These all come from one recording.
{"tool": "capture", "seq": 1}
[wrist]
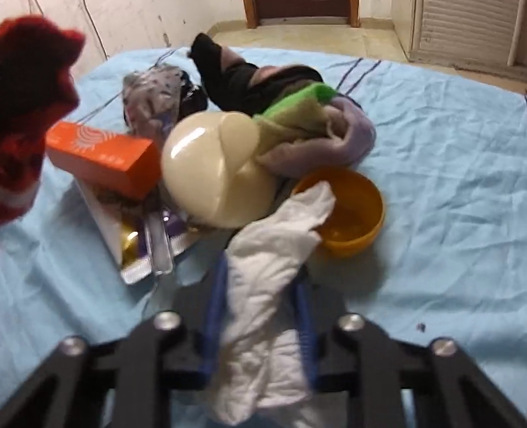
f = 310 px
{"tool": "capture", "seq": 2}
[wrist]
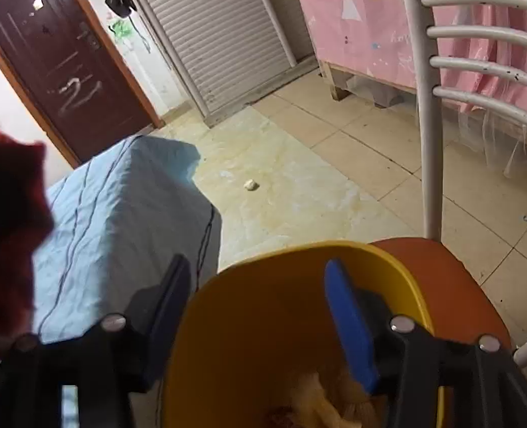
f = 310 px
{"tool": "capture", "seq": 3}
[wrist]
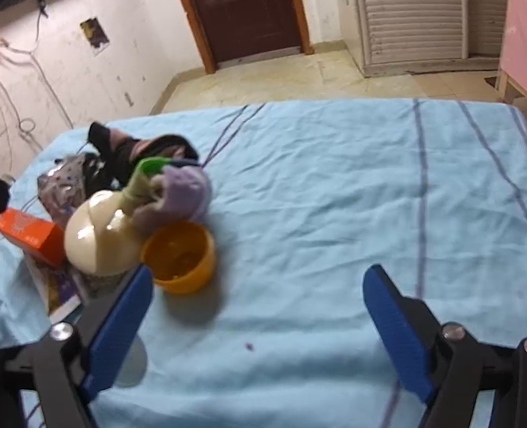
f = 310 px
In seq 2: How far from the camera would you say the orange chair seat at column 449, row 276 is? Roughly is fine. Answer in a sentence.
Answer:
The orange chair seat at column 449, row 276 lies at roughly 15 inches from the camera.
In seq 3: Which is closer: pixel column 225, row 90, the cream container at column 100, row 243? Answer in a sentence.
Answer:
Looking at pixel column 225, row 90 and the cream container at column 100, row 243, the camera sits closer to the cream container at column 100, row 243.
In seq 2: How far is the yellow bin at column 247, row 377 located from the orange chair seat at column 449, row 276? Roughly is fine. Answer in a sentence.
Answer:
Taking depth into account, the yellow bin at column 247, row 377 and the orange chair seat at column 449, row 276 are 12 inches apart.
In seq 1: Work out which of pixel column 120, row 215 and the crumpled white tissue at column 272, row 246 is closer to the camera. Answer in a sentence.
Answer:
Looking at pixel column 120, row 215 and the crumpled white tissue at column 272, row 246, the camera sits closer to the crumpled white tissue at column 272, row 246.
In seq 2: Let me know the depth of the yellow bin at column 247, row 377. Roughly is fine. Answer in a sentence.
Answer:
The distance from the camera to the yellow bin at column 247, row 377 is 14 inches.
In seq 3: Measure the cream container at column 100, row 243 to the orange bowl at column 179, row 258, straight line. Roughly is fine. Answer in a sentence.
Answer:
A straight line from the cream container at column 100, row 243 to the orange bowl at column 179, row 258 would be 2 inches long.
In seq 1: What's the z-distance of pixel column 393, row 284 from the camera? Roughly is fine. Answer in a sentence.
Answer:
The photo places pixel column 393, row 284 at a depth of 5 inches.
